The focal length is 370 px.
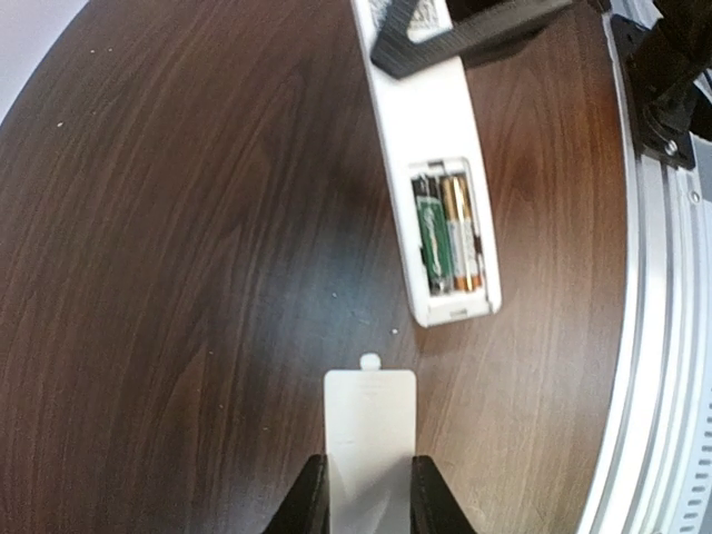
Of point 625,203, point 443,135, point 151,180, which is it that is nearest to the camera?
point 443,135

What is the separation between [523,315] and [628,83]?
0.824 ft

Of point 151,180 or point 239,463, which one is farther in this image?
point 151,180

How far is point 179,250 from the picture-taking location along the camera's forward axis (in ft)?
0.79

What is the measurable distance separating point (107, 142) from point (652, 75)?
499 millimetres

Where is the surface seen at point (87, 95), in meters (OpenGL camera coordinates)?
(-0.297, 0.196, -0.291)

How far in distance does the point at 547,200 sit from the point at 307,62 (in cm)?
22.0

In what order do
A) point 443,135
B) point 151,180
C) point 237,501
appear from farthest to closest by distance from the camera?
point 151,180 > point 237,501 > point 443,135

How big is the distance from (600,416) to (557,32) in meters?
0.34

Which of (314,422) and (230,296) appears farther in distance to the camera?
(230,296)

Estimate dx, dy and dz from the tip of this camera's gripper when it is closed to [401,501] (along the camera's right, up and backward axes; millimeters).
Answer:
(9, -11, -2)

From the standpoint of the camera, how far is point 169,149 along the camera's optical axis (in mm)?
262

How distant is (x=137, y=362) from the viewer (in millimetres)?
222

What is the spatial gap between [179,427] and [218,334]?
2.72 inches

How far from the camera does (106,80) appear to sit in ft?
0.96

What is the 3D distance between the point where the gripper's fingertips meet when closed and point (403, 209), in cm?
8.8

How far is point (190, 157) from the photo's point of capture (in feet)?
0.85

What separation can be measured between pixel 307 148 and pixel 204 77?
13.7cm

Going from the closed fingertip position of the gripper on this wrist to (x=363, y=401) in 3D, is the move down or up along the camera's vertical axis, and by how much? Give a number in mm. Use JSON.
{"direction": "up", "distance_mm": 19}

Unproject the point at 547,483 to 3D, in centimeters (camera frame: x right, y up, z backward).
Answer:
(11.5, -12.9, -19.3)

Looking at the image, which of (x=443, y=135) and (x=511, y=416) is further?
(x=511, y=416)

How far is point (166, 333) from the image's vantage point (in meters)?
0.23

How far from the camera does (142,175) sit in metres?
0.26

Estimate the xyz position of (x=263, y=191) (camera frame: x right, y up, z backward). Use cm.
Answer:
(-7.0, 6.0, -24.7)

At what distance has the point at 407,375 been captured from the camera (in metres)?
0.10

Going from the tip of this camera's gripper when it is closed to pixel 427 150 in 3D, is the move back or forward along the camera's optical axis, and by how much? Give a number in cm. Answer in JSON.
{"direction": "forward", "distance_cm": 3.6}

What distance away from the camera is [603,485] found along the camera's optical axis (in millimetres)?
188
